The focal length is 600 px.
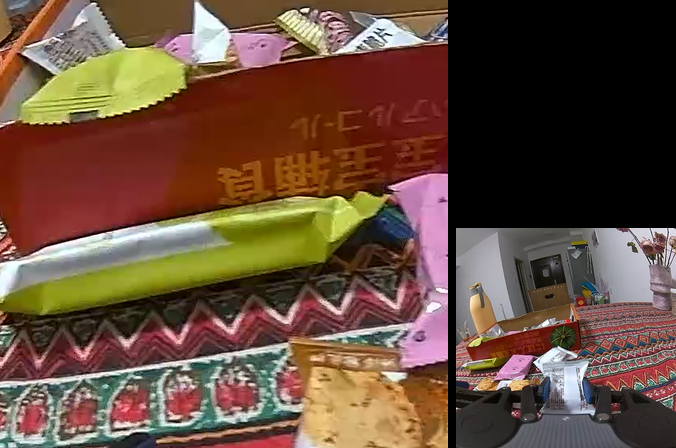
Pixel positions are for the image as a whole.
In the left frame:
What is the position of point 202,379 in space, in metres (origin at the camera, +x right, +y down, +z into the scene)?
(-0.007, 0.048, 0.185)

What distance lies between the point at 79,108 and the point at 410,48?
0.361 feet

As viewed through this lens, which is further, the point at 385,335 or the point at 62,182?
the point at 62,182

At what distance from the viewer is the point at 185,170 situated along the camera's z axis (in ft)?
0.71

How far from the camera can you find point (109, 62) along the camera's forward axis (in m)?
0.20

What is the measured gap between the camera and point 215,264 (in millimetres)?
192

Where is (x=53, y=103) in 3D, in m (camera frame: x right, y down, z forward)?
(-0.058, -0.041, 0.194)

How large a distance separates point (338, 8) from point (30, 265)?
0.30 metres

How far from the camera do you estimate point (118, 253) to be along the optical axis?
0.19m

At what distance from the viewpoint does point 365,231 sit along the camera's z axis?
0.23 metres

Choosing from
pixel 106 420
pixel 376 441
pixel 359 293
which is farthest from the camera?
pixel 359 293

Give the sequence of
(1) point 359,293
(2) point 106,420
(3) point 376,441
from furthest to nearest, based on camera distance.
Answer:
(1) point 359,293
(2) point 106,420
(3) point 376,441

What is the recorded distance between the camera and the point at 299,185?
0.22 metres

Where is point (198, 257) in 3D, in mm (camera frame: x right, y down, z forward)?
(-8, 10, 190)

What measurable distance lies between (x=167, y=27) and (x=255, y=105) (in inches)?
9.15

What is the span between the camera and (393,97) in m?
0.20

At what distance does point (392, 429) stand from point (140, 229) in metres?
0.10

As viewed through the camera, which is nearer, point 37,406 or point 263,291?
point 37,406

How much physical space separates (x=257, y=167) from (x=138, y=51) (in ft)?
0.20

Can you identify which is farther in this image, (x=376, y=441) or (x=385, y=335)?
(x=385, y=335)

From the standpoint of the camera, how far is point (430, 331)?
6.42 inches

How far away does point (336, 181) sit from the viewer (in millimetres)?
223

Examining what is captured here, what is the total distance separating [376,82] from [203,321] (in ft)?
0.33
